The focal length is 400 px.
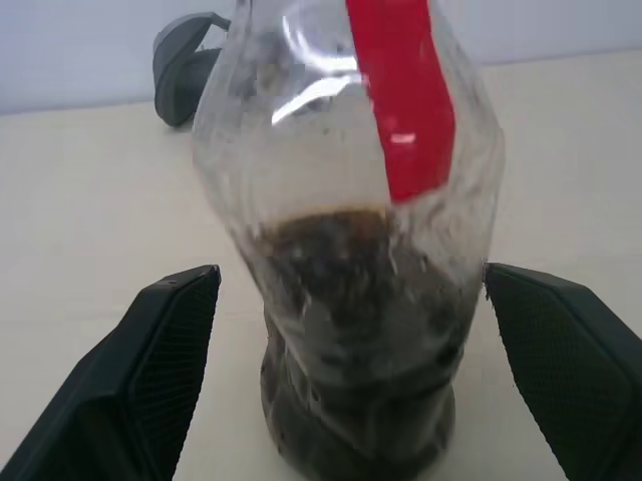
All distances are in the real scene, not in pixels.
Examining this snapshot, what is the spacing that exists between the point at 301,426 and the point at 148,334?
63 mm

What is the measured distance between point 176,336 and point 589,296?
2.97 inches

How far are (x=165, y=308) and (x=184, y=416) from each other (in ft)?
0.069

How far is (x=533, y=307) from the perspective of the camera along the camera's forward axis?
8.1 centimetres

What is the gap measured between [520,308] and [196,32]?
37.2 centimetres

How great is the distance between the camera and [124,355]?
61mm

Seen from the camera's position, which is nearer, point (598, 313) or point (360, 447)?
point (598, 313)

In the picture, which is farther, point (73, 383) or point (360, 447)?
point (360, 447)

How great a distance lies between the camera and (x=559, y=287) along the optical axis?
2.99 inches

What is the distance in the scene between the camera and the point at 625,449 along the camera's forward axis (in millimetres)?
60

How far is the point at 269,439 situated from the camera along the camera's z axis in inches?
4.45

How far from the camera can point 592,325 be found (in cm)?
6.6

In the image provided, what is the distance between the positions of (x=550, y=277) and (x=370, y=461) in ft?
0.217

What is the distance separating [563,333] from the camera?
0.234 feet

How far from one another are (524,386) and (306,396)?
5.1cm

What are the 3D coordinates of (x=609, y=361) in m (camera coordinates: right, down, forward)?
(0.044, 0.018, 0.061)

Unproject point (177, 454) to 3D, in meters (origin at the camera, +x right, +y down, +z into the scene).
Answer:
(-0.027, 0.038, 0.071)

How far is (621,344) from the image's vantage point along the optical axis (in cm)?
6.2

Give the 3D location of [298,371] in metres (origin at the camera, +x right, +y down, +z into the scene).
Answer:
(-0.007, 0.033, 0.101)

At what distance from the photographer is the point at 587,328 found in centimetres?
6.6
